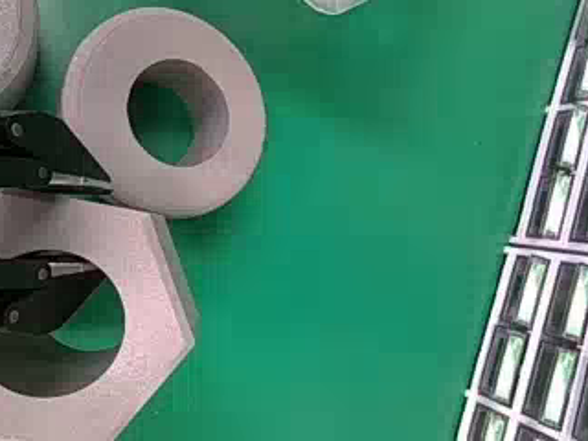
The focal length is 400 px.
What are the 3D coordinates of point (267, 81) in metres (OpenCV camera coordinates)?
(-0.019, -0.095, 0.272)

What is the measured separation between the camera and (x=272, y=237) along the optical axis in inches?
11.14

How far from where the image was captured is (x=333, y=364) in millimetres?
325

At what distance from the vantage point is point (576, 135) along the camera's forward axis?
43.9cm

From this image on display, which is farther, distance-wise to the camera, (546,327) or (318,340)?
(546,327)

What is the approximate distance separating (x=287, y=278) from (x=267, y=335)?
0.04 m

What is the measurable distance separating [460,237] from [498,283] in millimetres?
85

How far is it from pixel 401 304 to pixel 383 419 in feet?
0.35

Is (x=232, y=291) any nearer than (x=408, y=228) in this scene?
Yes

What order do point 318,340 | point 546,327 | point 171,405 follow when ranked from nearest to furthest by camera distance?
point 171,405 < point 318,340 < point 546,327

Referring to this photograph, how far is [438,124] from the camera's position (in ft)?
1.23

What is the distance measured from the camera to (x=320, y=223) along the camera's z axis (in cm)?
30.6

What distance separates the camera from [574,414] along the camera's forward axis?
1.157 feet

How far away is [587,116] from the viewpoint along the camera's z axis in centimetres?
43.8

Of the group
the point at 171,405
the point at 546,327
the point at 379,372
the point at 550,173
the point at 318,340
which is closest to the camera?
the point at 171,405

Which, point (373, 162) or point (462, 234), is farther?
point (462, 234)

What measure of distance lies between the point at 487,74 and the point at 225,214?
320 mm

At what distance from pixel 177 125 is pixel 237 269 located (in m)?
0.10

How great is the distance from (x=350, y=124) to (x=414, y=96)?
8.0 centimetres

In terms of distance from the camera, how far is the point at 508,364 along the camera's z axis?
15.93 inches

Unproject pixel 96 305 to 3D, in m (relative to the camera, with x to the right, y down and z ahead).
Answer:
(-0.112, 0.048, 0.217)

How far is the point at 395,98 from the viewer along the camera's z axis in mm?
342

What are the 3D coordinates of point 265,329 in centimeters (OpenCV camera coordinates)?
(-2.1, 7.9, 28.5)
